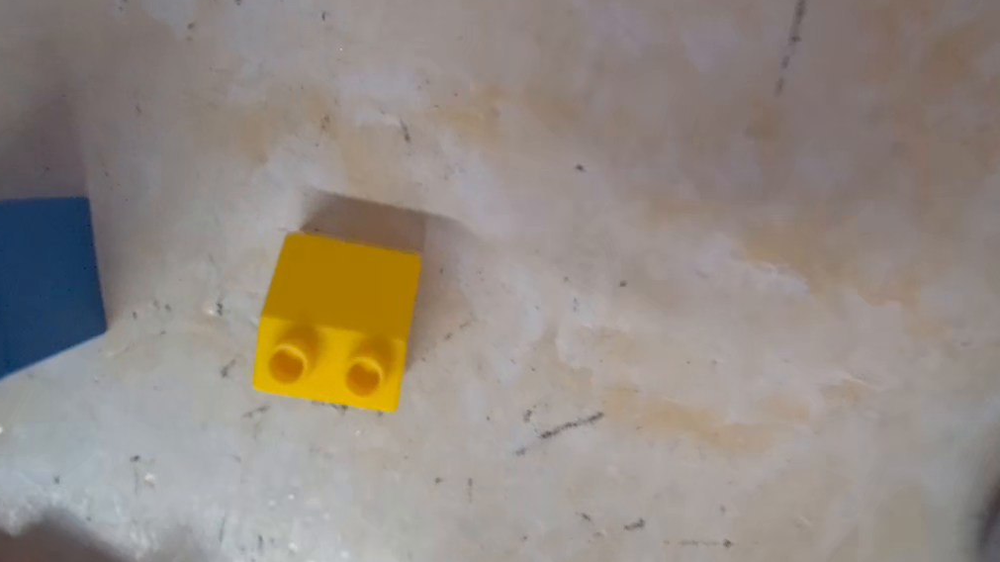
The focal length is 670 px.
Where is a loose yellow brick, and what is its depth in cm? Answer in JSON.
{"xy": [337, 319], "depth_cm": 14.6}
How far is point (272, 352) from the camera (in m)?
0.143
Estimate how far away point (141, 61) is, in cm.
15.8
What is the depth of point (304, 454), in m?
0.180
